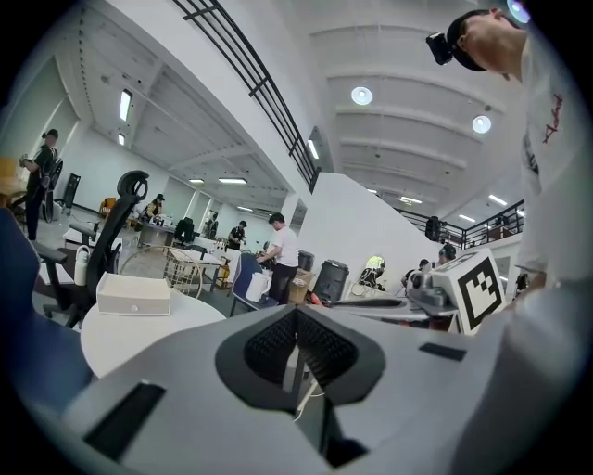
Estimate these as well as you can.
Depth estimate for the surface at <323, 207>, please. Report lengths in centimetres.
398.4 centimetres.
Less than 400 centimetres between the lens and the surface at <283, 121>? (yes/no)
Yes.
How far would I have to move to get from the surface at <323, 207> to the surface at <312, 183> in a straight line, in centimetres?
98.3 centimetres.
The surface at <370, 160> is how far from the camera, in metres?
5.858 metres.
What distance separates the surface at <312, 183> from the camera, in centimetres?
433.7 centimetres.
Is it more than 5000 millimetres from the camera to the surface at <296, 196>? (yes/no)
No.
